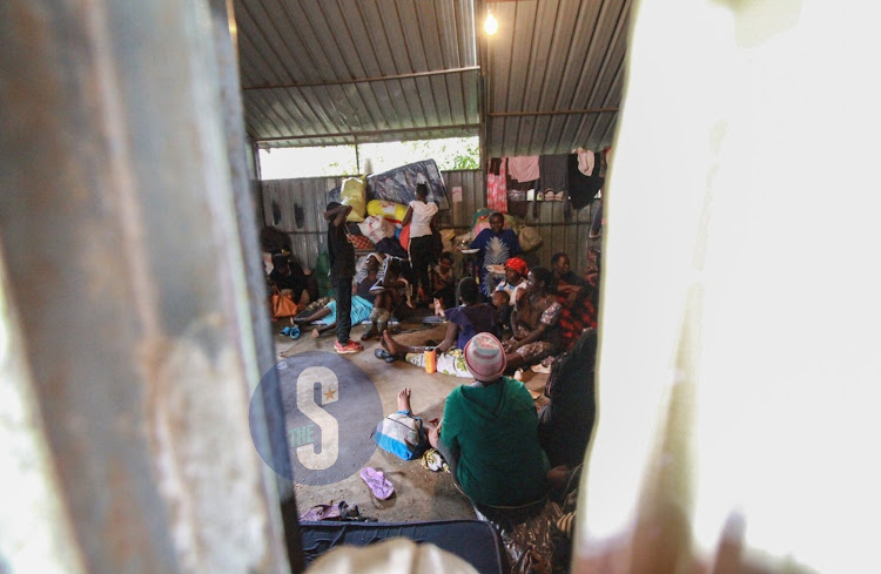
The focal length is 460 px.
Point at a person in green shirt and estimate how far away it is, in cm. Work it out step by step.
Position in the image: (492, 432)
Edges: (473, 336), (505, 505)
Apparent size = √((505 − 473)² + (505 − 336)²) = 172 px
Actual size ≈ 75.1 cm
Distance from the camera = focal length × actual size ÷ apparent size = 460 × 75.1 ÷ 172 = 200.8 cm
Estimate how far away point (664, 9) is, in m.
1.060
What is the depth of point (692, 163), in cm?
106.5
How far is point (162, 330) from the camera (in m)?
0.924
